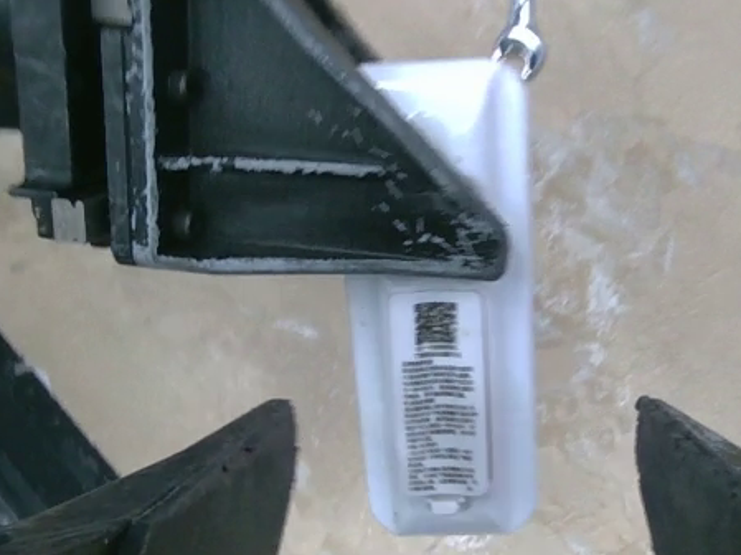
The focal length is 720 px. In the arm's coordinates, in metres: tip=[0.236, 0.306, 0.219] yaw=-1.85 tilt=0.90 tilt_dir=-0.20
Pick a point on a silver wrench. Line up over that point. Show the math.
Silver wrench: pixel (520, 45)
Where the gripper would land: (479, 403)
Offset right in the image ≈ 0.008 m
Offset up in the image ≈ 0.160 m
Image right, in the arm's axes = (cos(yaw), sin(yaw)) = (cos(-1.85), sin(-1.85)) = (-0.276, -0.961)
Image up, in the arm's axes = (-sin(yaw), cos(yaw)) = (0.961, -0.276)
Move = offset right · image right + offset up · image up = 0.008 · (-0.276, -0.961) + 0.160 · (0.961, -0.276) = (0.152, -0.052) m
Target = tip + move = (0.236, 0.306) + (0.152, -0.052) = (0.388, 0.254) m
Length of the move = √(0.152² + (-0.052)²) = 0.161 m
Lined up before the move (within 0.02 m)? 0.161 ≥ 0.02, so no
